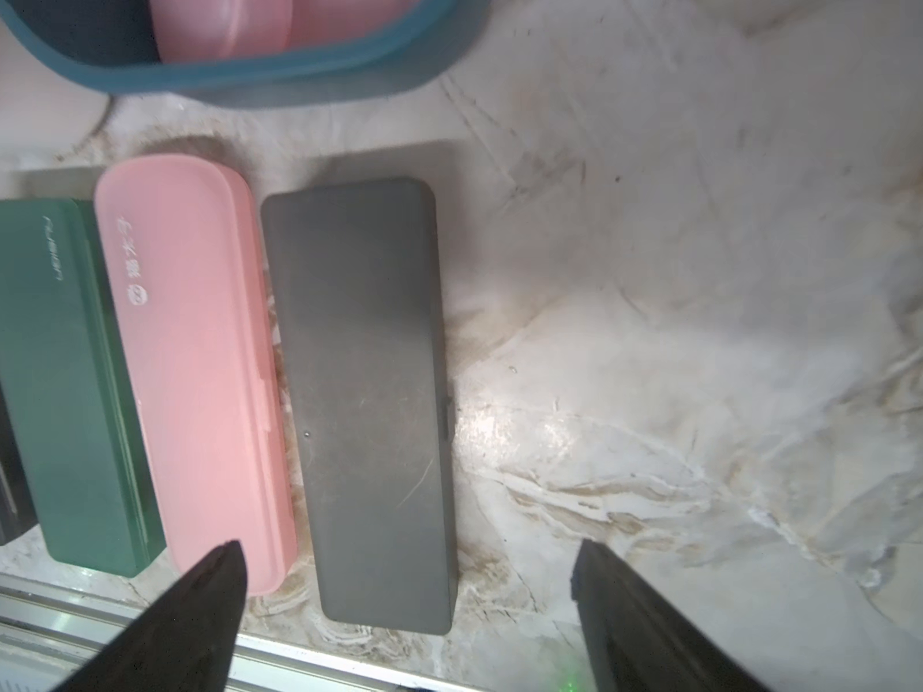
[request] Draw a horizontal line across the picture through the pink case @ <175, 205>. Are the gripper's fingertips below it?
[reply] Yes.
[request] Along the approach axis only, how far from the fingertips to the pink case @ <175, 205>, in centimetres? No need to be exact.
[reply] Roughly 12 cm ahead of the tips.
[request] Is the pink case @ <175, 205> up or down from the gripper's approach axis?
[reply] It's up.
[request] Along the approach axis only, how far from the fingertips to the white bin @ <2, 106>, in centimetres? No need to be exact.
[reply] Roughly 10 cm ahead of the tips.
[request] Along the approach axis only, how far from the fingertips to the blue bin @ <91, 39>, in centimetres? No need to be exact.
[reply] Roughly 11 cm ahead of the tips.
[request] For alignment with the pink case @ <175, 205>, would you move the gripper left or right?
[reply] The pink case @ <175, 205>? left.
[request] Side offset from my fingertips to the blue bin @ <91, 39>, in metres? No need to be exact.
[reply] Probably 0.12 m left.
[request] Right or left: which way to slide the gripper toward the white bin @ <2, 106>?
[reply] I'd say left.
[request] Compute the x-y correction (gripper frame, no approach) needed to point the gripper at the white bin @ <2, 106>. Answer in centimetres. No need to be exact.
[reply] You'd move 15 cm left and 10 cm up.
